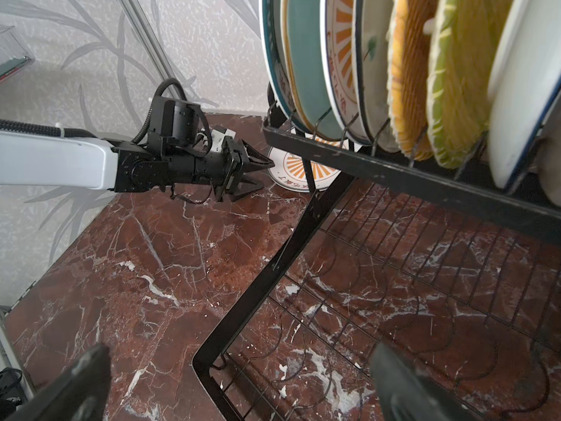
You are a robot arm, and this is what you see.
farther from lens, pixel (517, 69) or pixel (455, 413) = pixel (517, 69)
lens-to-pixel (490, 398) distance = 12 inches
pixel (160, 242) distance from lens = 20 inches
